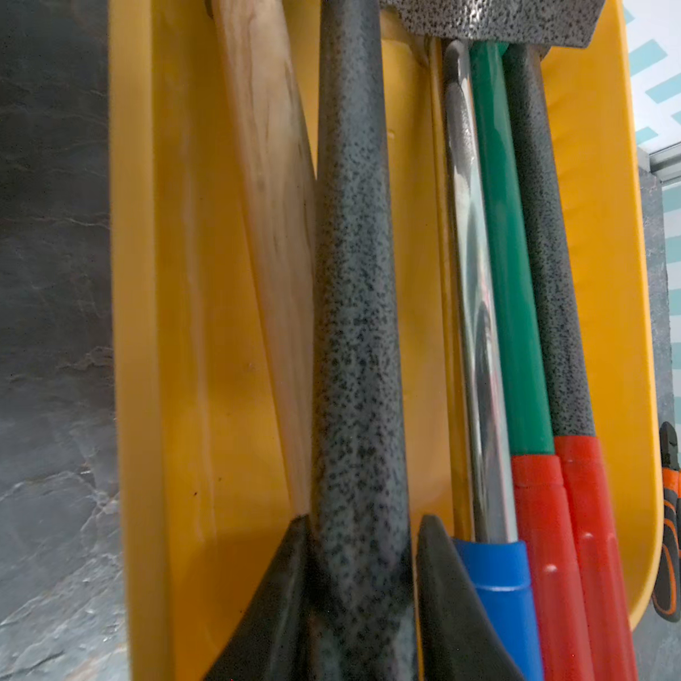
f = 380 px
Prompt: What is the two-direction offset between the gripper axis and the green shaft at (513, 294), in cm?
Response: 6.8 cm to the right, 2.4 cm up

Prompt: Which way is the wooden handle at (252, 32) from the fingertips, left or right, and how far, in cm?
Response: 3.8 cm to the left

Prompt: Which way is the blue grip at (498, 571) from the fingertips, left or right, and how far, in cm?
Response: 4.3 cm to the right

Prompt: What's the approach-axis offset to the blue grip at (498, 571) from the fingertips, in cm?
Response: 1.5 cm

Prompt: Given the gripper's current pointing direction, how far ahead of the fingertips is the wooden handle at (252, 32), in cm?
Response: 9.5 cm

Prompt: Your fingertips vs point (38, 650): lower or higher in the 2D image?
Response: higher

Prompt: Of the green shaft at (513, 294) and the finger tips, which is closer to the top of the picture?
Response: the green shaft at (513, 294)

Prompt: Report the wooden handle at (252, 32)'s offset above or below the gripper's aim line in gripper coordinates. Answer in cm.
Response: 11.5 cm up

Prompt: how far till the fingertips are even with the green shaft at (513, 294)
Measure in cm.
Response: 9.9 cm

